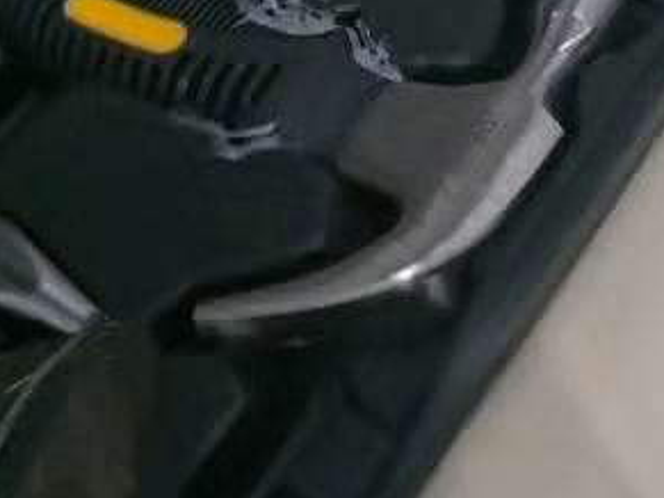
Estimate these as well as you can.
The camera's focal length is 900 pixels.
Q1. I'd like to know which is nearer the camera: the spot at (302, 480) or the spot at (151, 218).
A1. The spot at (302, 480)

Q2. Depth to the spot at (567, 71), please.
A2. About 17.9 cm

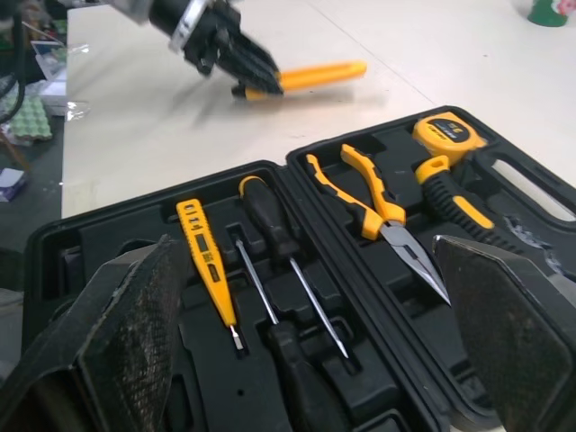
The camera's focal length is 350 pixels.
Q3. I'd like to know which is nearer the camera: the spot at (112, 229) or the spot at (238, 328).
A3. The spot at (238, 328)

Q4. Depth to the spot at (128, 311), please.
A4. About 6.2 cm

